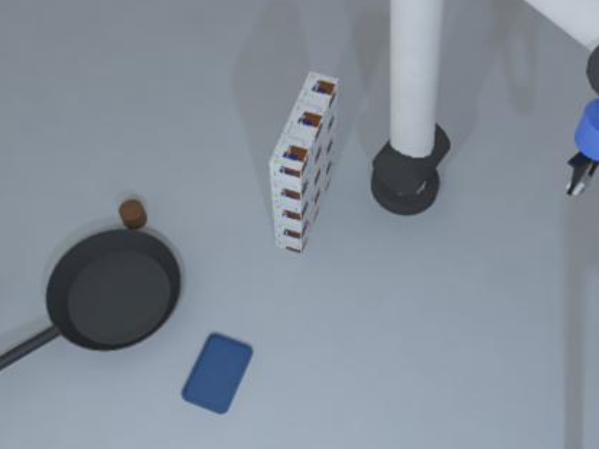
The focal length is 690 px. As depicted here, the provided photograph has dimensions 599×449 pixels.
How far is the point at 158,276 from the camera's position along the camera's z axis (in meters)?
1.335

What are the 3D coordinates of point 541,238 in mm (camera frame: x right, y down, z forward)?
(487, 29, 1369)

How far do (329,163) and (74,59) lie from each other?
0.661m

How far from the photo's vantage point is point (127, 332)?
4.206 feet

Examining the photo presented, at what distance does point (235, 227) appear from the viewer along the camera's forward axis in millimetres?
1388

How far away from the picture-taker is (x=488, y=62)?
159.1 cm

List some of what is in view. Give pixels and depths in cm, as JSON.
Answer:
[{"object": "cylinder", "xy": [133, 214], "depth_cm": 136.0}, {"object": "tray", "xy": [217, 373], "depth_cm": 124.5}]

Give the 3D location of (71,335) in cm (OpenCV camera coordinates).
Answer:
(-40.0, 19.5, 125.3)

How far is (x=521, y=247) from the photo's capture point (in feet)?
4.463

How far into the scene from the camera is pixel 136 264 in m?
1.347

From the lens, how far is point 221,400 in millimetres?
1222

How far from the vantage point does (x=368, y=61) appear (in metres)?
1.594
